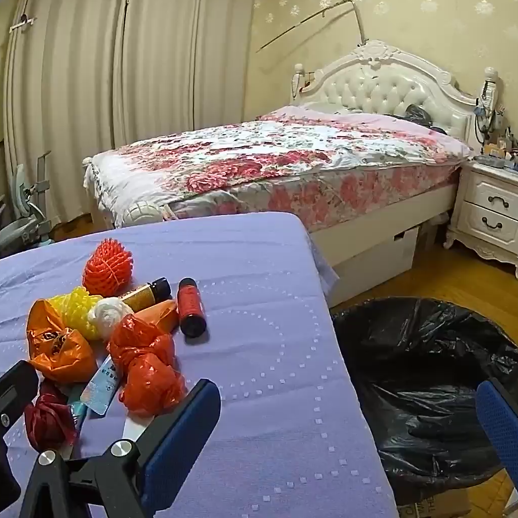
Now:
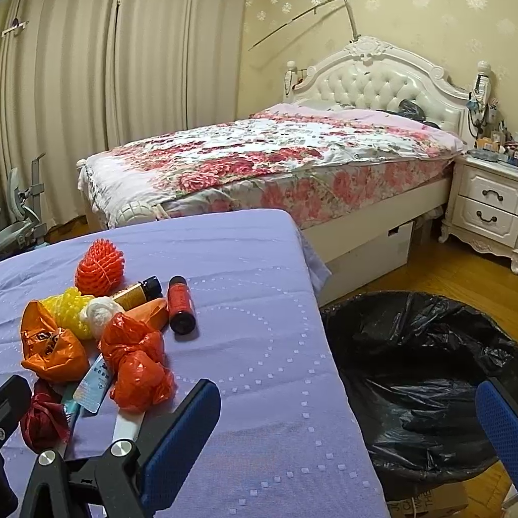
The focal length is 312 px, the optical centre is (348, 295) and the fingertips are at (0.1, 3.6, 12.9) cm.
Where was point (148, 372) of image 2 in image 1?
[159, 376]
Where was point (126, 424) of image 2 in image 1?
[136, 428]
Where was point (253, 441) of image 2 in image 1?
[265, 446]
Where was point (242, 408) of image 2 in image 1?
[254, 413]
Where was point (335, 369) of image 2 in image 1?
[347, 375]
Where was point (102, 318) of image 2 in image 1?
[111, 319]
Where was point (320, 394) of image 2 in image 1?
[333, 400]
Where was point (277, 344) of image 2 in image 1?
[289, 349]
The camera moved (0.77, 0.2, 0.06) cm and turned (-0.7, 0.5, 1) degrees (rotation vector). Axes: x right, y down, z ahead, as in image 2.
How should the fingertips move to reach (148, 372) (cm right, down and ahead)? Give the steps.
In image 1: (159, 376)
Lens distortion: too large to triangulate
Estimated depth ≈ 17.0 cm
Right of the camera ≈ -13.2 cm
Down from the camera ≈ 5.1 cm
Offset = (right, down, depth) − fingertips = (-13.2, 5.1, 17.0) − (0.1, 3.6, 12.9) = (-13.3, 1.5, 4.1) cm
If I closed now, would that point be between the fingertips? no
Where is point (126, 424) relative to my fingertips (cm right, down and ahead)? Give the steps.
In image 1: (136, 428)
Lens distortion: too large to triangulate
Estimated depth ≈ 15.7 cm
Right of the camera ≈ -15.0 cm
Down from the camera ≈ 8.7 cm
Offset = (right, down, depth) − fingertips = (-15.0, 8.7, 15.7) − (0.1, 3.6, 12.9) = (-15.1, 5.1, 2.8) cm
If I closed now, would that point be between the fingertips? no
